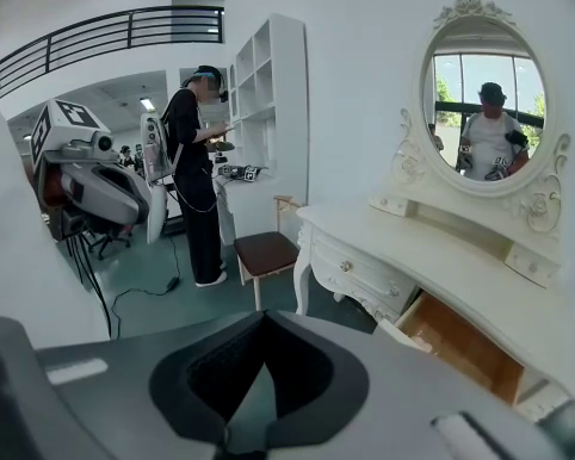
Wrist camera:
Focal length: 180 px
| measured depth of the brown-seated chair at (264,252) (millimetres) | 1087 |
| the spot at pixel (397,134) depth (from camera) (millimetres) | 666 |
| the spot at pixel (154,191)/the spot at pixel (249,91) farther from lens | spot at pixel (249,91) |
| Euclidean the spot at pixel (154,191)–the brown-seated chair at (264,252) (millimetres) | 758 |
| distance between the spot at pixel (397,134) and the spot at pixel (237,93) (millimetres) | 1479 |
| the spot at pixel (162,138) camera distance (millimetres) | 803 |
